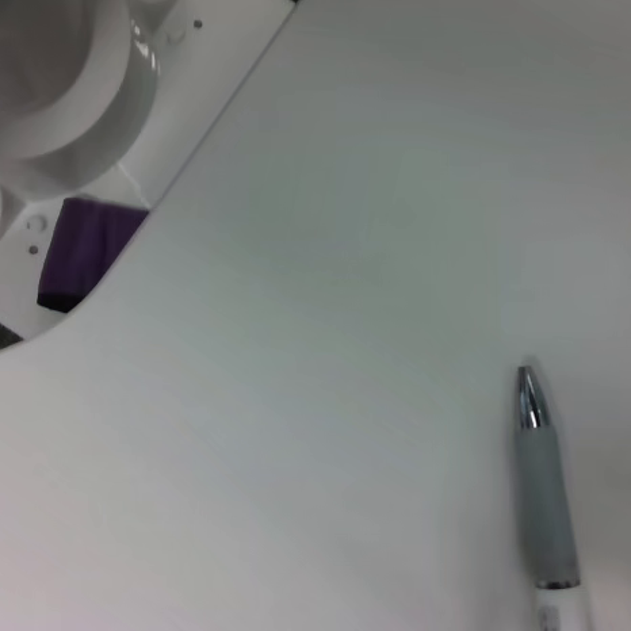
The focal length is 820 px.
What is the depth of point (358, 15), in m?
0.233
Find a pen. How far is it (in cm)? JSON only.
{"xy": [545, 515], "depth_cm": 20.7}
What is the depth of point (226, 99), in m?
0.721
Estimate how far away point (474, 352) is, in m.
0.220
